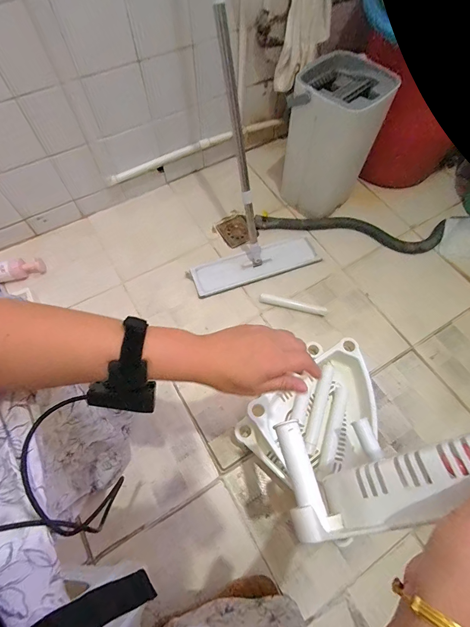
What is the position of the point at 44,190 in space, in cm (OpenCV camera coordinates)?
(-57.9, -37.3, 97.4)

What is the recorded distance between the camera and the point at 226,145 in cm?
115.0

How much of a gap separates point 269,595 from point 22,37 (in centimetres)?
122.8

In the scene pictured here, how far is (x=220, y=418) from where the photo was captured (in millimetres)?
794

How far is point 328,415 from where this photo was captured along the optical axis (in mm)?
676

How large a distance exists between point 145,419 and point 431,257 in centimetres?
100.9

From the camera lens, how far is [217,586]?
2.163ft

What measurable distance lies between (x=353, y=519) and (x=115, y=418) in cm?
55.6

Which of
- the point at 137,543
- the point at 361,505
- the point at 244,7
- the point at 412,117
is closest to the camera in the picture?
the point at 361,505

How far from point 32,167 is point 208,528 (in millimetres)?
1040

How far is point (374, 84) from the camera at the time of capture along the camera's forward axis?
0.80 metres

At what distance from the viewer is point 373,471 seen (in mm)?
308

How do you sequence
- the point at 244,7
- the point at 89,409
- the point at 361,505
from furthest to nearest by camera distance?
the point at 244,7 > the point at 89,409 > the point at 361,505

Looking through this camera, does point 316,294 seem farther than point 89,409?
Yes

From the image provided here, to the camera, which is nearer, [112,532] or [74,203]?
[112,532]

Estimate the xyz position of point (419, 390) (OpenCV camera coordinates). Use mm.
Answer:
(482, 201, 834)

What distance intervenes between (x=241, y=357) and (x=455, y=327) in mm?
866

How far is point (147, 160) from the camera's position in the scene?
1.06 m

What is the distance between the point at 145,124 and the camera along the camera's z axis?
0.97 meters

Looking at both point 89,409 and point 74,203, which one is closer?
point 89,409

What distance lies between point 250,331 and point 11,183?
3.063 feet

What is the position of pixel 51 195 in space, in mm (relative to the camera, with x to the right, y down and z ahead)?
(-571, -366, 994)

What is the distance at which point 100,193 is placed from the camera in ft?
3.51
